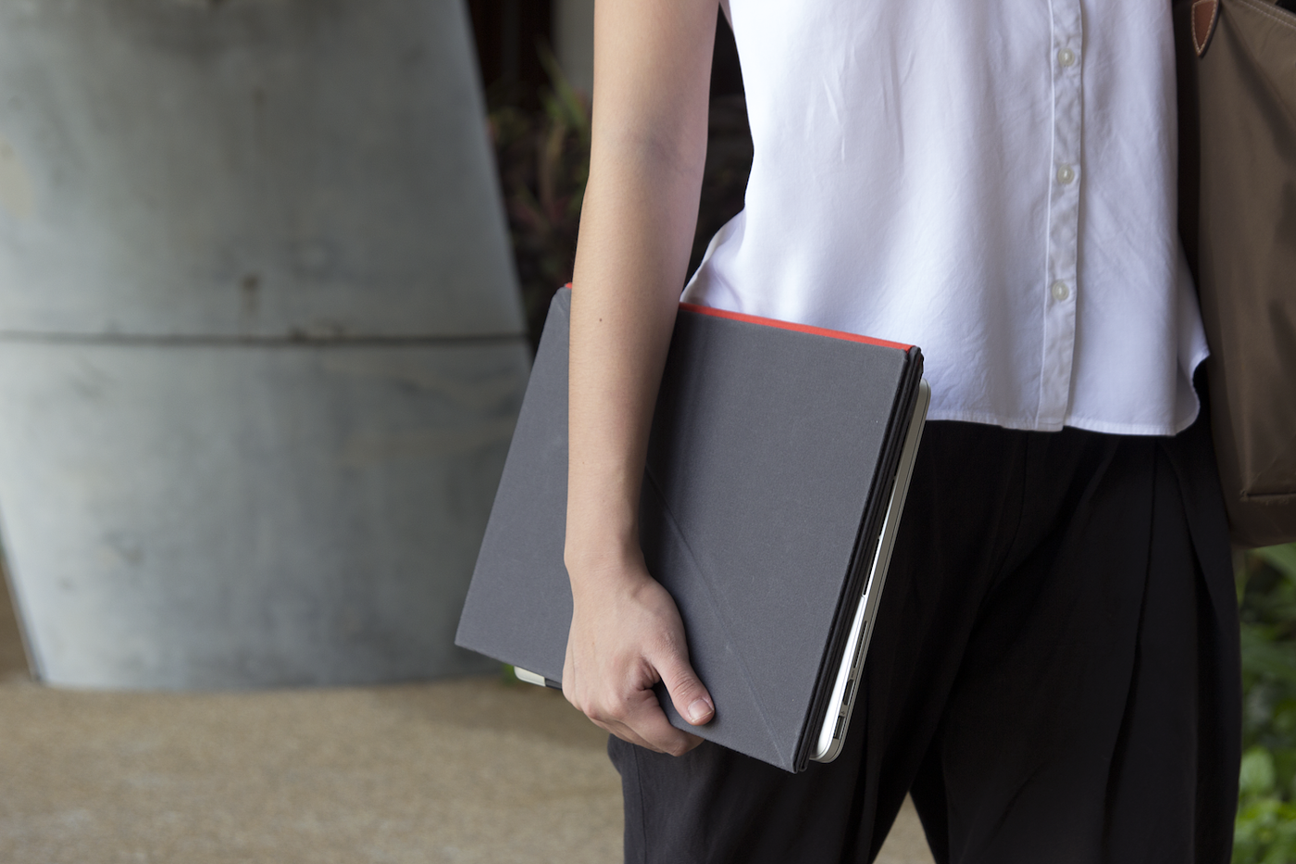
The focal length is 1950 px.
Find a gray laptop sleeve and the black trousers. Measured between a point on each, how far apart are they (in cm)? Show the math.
Gray laptop sleeve: at (716, 515), depth ≈ 135.0 cm
Black trousers: at (1013, 676), depth ≈ 145.3 cm
Offset in the image plane ≈ 25.5 cm
Depth offset = 145.3 - 135.0 = 10.3 cm
Straight-line distance = √(offset in the image plane² + depth offset²) = √(25.5² + 10.3²) = 27.5 cm
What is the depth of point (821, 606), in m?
1.28
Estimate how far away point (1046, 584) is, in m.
1.45
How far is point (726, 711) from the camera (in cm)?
130.4
